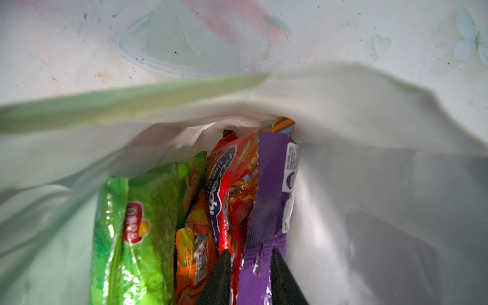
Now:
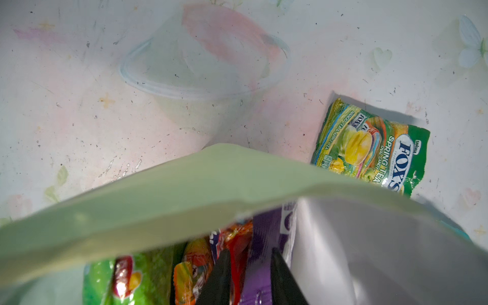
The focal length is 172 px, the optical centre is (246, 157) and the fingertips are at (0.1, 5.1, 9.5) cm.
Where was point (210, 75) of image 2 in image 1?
[211, 55]
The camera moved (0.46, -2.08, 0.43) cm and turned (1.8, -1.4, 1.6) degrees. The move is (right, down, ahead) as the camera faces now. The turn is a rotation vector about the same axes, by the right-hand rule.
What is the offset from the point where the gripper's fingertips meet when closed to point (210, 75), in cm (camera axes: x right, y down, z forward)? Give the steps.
Same point in image 1: (211, 55)
Lens distortion: small
Corrected for the turn = (211, 55) rotated by (-1.8, 1.4, -1.6) degrees = (213, 64)
Shift in y = 64 - 75 = -11 px
Pixels from centre = 64 - 157 = -93 px
Depth = (focal length * move down - pixels from centre * move ahead) / shift = (172 * (-2.08) - (-93) * 0.43) / (-11) = (-357.76 - (-39.99)) / (-11) = -317.77 / (-11) = 28.9 cm
Right of the camera ~ -6.0 cm
Down from the camera ~ -12.9 cm
From the fingertips = (right, down, depth) - fingertips = (-6.0, -12.9, 28.9) - (0.1, 5.1, 9.5) = (-6.1, -18.0, 19.4) cm
Would closing now pinch that exact spot? no
